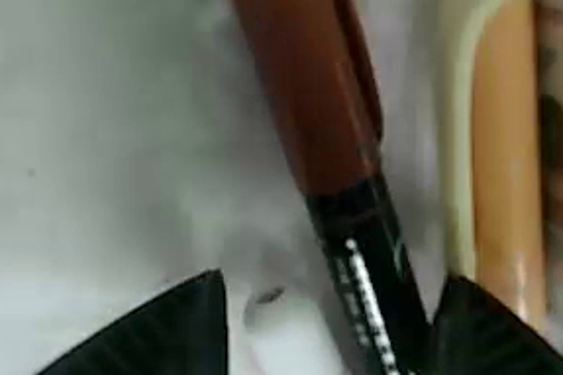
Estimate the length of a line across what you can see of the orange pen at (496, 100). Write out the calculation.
True size ≈ 1.5 cm
Edges: (437, 103), (539, 99)
Apparent size = √((539 - 437)² + (103 - 99)²) = 102 px
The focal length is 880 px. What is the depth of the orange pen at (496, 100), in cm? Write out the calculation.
Depth = focal length · true size / apparent size = 880 · 1.5 / 102 = 12.9 cm
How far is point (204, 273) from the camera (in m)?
0.130
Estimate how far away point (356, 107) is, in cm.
12.3
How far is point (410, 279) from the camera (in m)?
0.132
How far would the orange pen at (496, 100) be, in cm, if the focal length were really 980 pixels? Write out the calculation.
Depth = focal length · true size / apparent size = 980 · 1.5 / 102 = 14.4 cm
